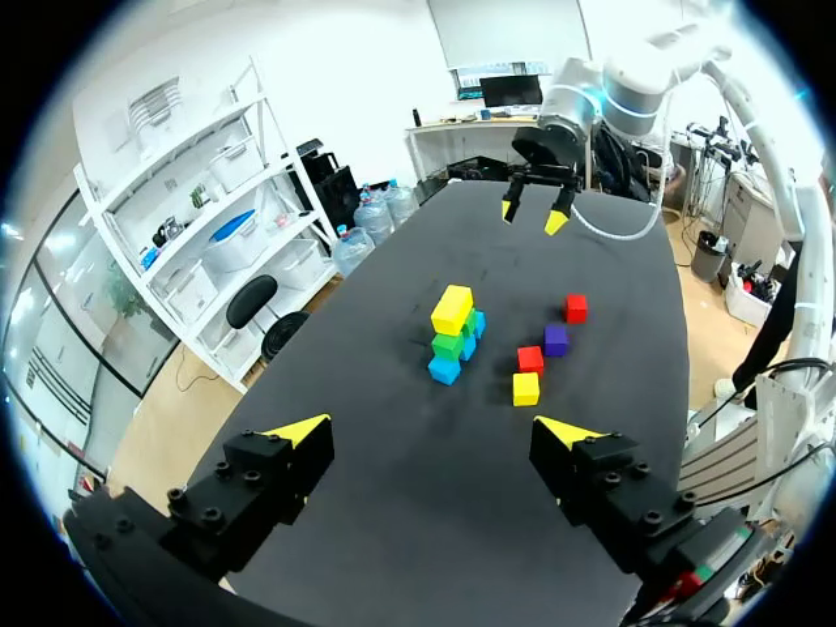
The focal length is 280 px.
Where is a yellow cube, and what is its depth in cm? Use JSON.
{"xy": [448, 316], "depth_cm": 32.8}
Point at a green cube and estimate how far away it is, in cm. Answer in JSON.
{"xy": [448, 346], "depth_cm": 33.6}
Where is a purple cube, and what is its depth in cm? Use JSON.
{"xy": [555, 345], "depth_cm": 33.5}
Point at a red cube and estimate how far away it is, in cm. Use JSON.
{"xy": [529, 355], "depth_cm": 33.2}
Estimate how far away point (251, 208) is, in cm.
153.1
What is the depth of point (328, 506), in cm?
27.6
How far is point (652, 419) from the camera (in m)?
0.248
